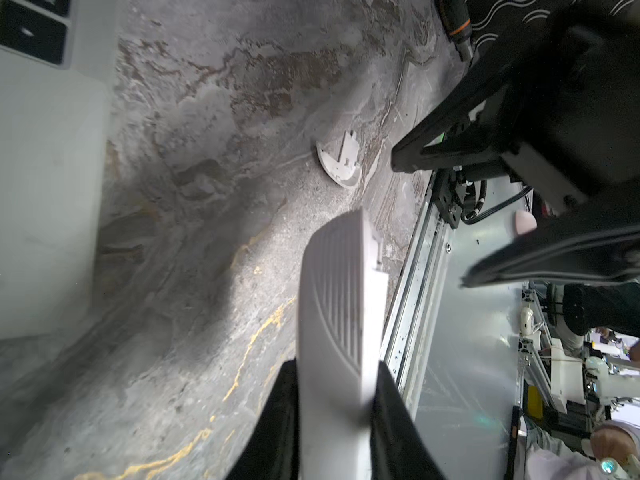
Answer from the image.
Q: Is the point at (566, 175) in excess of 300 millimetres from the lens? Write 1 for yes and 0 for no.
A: 0
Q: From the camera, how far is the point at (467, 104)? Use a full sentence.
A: The point at (467, 104) has a depth from the camera of 115 millimetres.
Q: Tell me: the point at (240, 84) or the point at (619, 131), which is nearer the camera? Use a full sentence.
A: Weighing the point at (240, 84) against the point at (619, 131) for camera distance, the nearer is the point at (619, 131).
